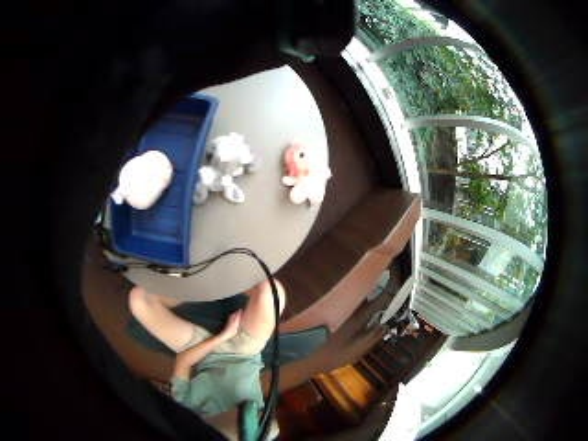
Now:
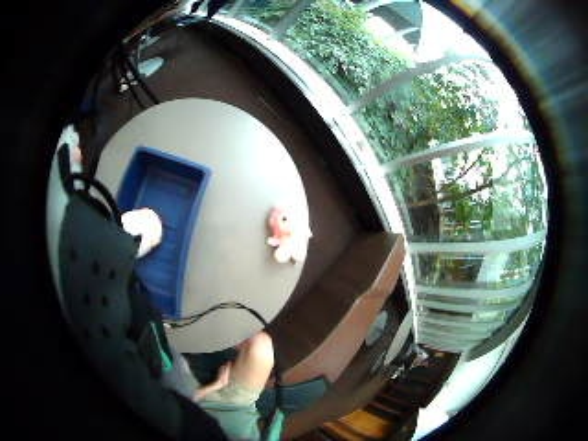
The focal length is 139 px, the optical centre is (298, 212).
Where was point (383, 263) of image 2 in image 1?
[397, 221]
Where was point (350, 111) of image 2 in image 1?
[375, 58]
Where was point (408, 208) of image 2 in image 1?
[428, 172]
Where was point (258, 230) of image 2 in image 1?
[272, 168]
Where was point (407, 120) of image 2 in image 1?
[435, 82]
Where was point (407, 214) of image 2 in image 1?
[426, 177]
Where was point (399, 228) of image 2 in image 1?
[417, 189]
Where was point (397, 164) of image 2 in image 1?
[423, 122]
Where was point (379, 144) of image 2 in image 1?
[405, 99]
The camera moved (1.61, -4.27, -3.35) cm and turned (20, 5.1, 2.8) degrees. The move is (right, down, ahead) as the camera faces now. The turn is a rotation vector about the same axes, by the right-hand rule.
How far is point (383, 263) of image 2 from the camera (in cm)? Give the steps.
In image 1: (397, 221)
Lens distortion: too large to triangulate
Estimated depth ≈ 86.1 cm
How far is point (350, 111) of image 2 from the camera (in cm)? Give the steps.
In image 1: (375, 58)
Lens distortion: too large to triangulate
Estimated depth ≈ 106.2 cm
